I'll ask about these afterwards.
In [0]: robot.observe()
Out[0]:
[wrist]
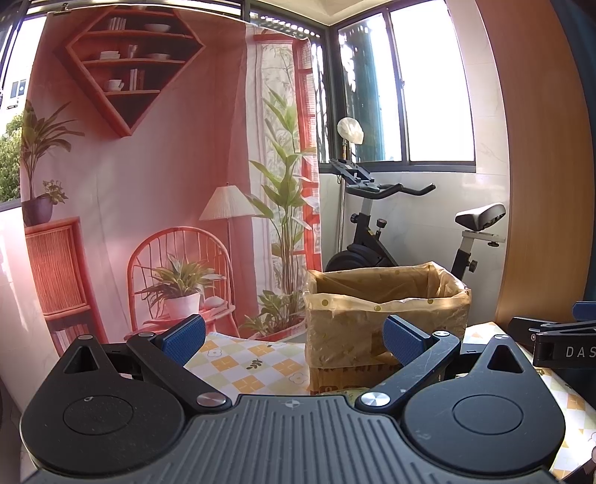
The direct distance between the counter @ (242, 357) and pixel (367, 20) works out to 231 cm.
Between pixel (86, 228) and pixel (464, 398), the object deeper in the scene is pixel (86, 228).
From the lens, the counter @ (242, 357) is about 68 cm away.
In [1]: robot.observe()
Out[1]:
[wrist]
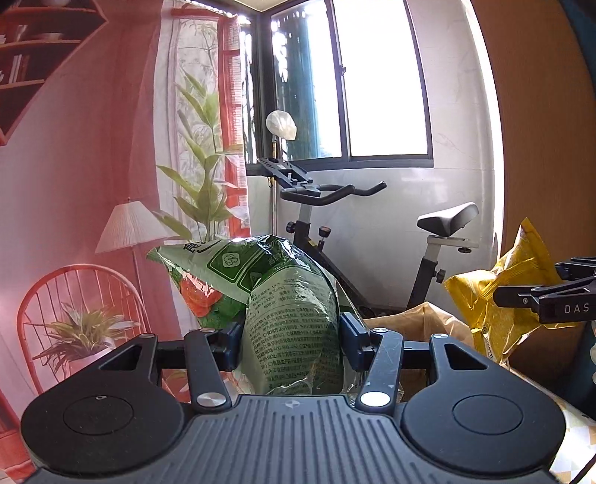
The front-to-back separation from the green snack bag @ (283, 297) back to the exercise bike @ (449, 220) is 68 cm.
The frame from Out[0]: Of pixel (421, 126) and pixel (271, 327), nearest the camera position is pixel (271, 327).
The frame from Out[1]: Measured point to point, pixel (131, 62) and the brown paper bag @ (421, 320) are 98 cm apart.
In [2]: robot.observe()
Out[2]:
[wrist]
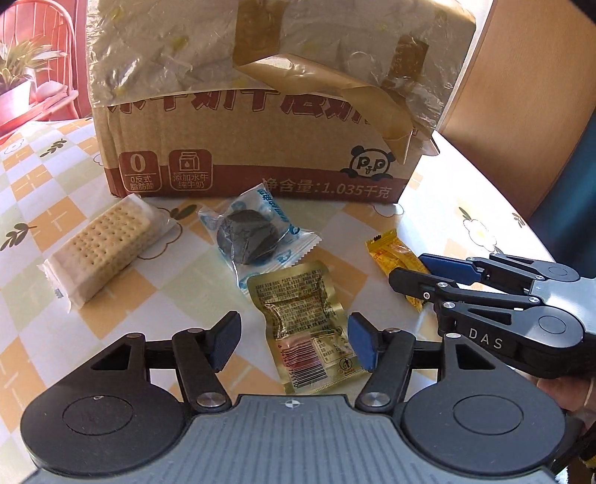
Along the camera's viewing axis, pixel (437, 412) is 5 cm out.
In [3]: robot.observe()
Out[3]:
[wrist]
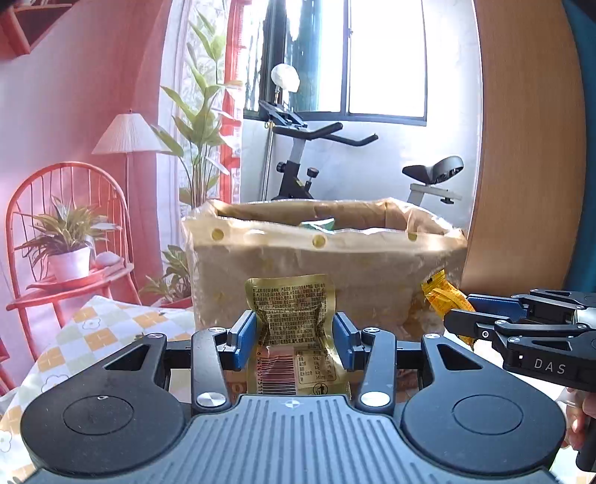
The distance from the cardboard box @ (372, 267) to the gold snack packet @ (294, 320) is 13 cm.
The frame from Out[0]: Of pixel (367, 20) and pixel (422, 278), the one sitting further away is pixel (367, 20).
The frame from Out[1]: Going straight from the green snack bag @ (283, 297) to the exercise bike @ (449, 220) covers 86 cm.
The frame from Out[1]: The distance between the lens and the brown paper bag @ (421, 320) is 41 cm.
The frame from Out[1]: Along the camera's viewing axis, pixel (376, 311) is 111 cm out.
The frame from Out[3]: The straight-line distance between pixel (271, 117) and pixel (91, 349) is 112 cm.
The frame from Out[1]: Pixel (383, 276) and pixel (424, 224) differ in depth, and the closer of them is pixel (424, 224).
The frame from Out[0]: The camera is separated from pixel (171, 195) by 87 cm.
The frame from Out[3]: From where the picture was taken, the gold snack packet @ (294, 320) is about 15 cm away.
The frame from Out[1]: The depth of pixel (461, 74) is 89 cm.
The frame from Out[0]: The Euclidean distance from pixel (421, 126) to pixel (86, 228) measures 179 cm.
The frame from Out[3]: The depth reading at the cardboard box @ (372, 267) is 25 cm.
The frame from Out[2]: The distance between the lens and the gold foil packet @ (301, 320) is 18 cm.
